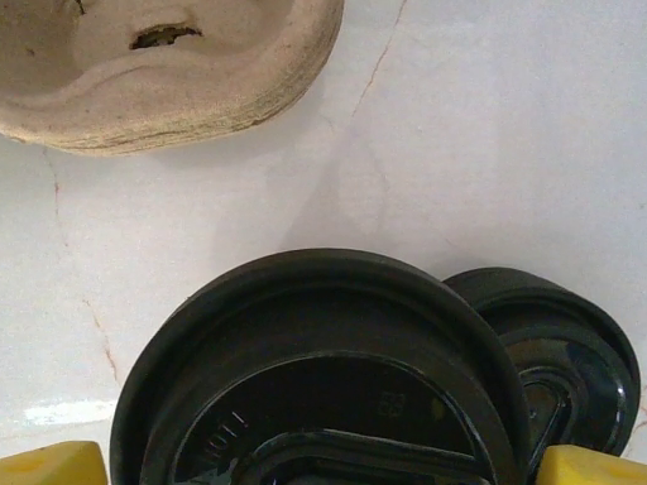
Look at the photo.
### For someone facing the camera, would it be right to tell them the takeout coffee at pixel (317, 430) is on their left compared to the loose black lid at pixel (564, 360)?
no

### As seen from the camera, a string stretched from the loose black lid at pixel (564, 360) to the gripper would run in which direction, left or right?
left

